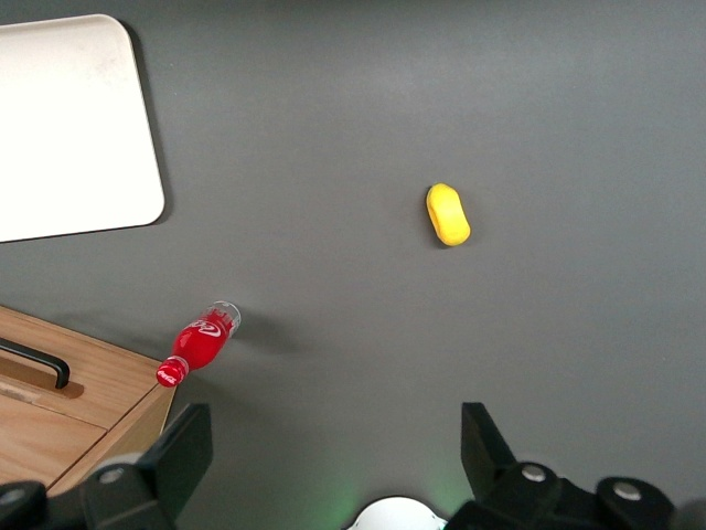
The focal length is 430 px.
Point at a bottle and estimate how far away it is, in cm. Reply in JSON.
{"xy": [202, 339], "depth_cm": 50.9}
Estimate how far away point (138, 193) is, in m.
0.581
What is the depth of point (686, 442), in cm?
68.0
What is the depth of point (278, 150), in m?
0.574
